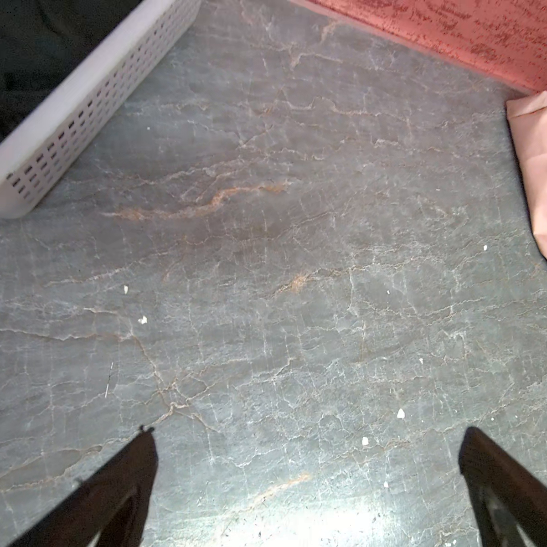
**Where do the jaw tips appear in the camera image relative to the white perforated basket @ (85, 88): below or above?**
below

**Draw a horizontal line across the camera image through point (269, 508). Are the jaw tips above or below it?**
above

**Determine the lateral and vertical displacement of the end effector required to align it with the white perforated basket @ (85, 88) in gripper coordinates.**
13.4 cm to the left, 9.7 cm up

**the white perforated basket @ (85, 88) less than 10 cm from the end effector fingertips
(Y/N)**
N

